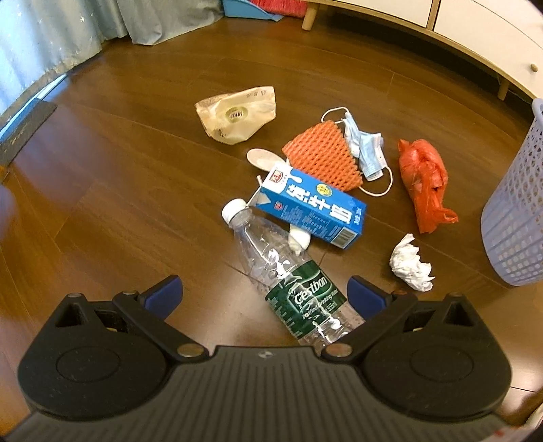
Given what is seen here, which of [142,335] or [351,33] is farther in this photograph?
[351,33]

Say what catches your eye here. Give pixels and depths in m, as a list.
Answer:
- brown wood floor (119, 177): 0.388 m

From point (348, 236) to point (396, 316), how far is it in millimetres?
203

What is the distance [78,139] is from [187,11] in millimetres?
592

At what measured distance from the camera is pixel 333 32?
2.009 feet

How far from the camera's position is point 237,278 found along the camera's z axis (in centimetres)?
29.9

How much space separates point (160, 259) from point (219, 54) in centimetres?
55.3

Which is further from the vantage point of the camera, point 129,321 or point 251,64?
point 251,64

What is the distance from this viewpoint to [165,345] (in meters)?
0.062

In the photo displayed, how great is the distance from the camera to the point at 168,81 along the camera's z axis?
20.43 inches

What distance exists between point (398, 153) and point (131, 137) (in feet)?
1.637

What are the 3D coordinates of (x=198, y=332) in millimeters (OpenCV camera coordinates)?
(-81, 133, 271)

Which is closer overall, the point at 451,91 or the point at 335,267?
the point at 335,267

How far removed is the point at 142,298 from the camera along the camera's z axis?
9.4 cm

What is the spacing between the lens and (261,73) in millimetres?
501

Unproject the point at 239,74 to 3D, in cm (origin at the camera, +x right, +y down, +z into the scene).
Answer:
(-6.2, -32.9, 50.6)

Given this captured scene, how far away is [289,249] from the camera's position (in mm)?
255

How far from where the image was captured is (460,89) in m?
0.480
